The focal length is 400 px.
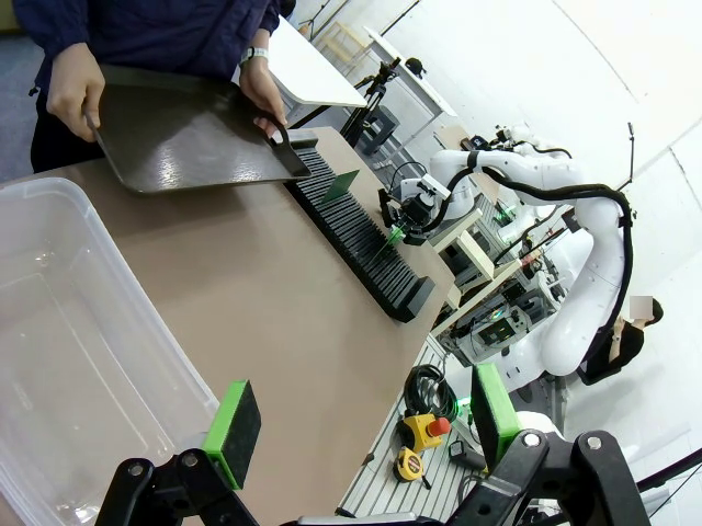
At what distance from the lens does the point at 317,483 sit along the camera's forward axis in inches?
18.25

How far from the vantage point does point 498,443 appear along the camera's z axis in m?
0.098

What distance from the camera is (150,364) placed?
1.154 feet

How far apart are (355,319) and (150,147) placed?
45.2cm

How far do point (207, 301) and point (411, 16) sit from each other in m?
3.424

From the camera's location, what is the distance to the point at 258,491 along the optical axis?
40.2cm

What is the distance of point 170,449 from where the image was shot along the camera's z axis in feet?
1.185

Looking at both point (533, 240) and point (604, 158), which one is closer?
point (533, 240)

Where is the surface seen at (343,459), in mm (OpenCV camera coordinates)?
(-10, 269, 516)

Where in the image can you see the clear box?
(66,330)

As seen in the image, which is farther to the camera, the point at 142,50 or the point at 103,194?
the point at 142,50

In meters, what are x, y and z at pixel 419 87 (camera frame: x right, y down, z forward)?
(0.521, -1.378, 2.771)

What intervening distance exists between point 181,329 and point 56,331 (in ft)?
0.521

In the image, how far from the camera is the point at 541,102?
2853 mm

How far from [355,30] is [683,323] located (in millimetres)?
3871

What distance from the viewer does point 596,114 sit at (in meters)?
2.701

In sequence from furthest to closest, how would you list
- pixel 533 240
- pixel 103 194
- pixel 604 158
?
pixel 604 158
pixel 533 240
pixel 103 194

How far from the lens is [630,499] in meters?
0.064
